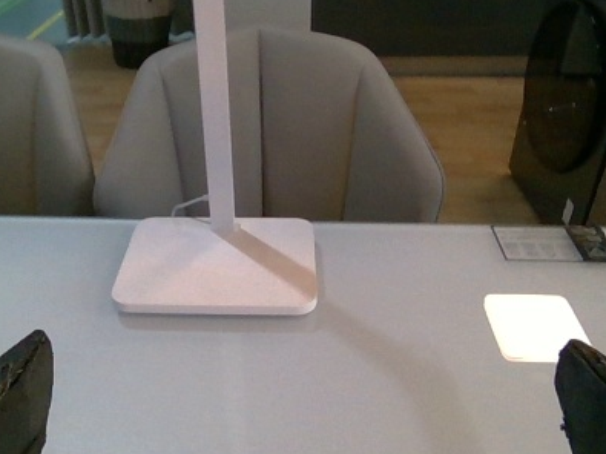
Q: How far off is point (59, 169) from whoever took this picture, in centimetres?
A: 90.0 cm.
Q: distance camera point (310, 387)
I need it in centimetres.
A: 58.1 cm.
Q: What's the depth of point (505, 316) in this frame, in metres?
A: 0.676 m.
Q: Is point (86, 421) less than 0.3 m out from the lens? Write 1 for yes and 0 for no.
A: 0
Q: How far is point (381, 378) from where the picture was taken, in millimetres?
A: 594 mm.
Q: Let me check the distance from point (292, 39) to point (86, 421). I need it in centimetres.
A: 62.3 cm.
